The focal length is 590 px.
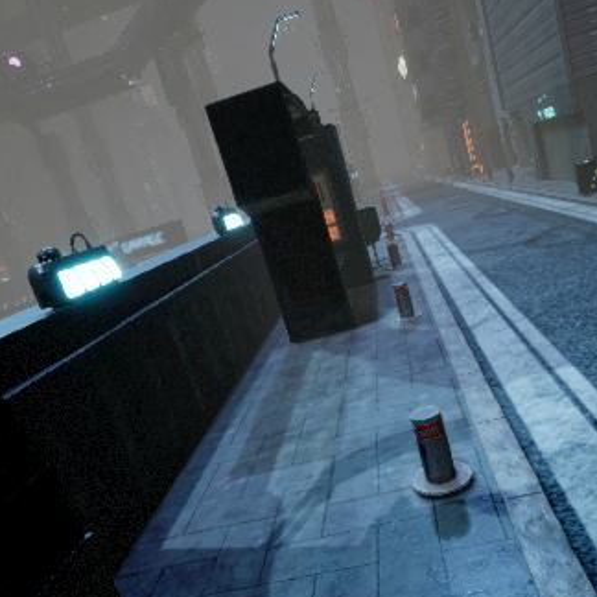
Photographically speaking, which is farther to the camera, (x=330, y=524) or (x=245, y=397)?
(x=245, y=397)

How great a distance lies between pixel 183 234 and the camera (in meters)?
51.5

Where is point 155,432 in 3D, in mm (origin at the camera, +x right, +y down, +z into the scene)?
(-1406, 1345, 5808)

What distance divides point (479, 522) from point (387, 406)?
7.88 feet

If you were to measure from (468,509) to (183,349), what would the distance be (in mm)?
4109

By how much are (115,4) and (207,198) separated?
98.6 feet

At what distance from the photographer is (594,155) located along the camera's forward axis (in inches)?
694

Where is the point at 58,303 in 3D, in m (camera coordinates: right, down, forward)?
(-2.05, 0.06, 5.15)

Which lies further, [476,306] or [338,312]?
[338,312]

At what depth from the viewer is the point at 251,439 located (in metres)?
6.37

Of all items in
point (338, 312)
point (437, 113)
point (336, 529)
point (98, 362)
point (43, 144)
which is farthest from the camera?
point (43, 144)

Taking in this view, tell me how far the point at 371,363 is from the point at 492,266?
15.4ft

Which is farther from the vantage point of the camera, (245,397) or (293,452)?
(245,397)

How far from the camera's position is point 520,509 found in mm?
3743

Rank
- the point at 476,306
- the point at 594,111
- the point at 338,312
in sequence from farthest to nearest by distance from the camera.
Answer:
the point at 594,111
the point at 338,312
the point at 476,306

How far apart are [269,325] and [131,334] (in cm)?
569

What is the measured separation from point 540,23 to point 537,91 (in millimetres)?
2546

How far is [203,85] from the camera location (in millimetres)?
71082

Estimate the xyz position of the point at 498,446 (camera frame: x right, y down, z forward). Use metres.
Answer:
(1.61, 1.21, 4.61)

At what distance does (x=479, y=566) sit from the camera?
3365mm

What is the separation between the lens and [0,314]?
5783 centimetres

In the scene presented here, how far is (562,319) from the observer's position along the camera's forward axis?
23.4 ft

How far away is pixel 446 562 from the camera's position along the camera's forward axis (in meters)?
3.49
